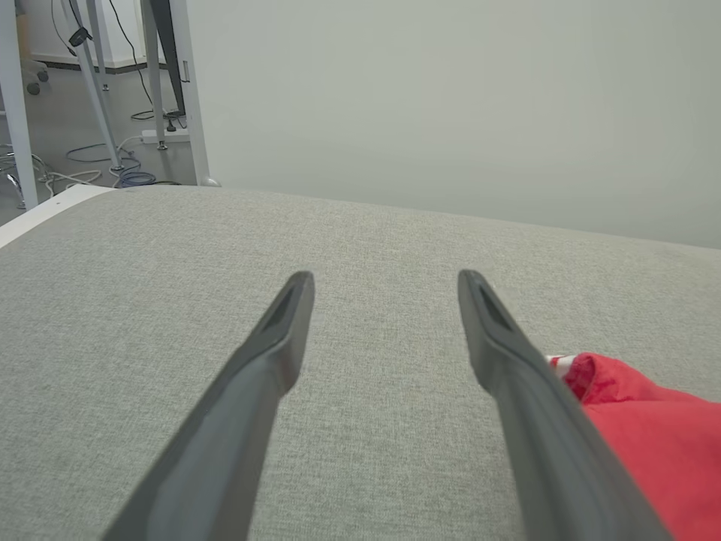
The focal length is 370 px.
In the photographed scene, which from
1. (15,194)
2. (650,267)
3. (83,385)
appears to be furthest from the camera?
(15,194)

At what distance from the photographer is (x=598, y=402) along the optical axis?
0.626ft

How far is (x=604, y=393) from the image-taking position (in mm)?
190

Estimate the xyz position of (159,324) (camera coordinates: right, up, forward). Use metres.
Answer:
(-0.141, -0.038, 0.261)

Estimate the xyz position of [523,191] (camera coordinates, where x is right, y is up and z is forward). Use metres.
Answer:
(0.297, 0.145, 0.653)

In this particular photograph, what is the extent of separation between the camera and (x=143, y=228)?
36.9 centimetres

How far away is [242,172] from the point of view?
724 mm

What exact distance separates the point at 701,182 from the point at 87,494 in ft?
2.86

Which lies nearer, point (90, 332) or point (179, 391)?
point (179, 391)

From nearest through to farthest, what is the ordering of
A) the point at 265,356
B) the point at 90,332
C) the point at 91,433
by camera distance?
1. the point at 265,356
2. the point at 91,433
3. the point at 90,332

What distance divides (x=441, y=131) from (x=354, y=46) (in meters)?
0.20

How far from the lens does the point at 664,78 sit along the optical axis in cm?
51.4

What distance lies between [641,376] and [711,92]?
594 millimetres

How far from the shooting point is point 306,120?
2.105ft

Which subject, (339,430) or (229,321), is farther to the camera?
(229,321)

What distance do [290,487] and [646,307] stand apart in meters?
0.33

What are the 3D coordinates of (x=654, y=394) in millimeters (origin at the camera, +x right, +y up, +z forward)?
(160, -67, 192)

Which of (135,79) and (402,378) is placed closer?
(402,378)

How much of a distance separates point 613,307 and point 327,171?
0.53 metres

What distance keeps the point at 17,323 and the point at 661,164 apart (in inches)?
33.37

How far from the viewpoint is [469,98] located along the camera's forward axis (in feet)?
1.90

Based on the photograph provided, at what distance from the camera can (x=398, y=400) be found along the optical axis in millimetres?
226

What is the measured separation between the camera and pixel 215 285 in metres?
0.30
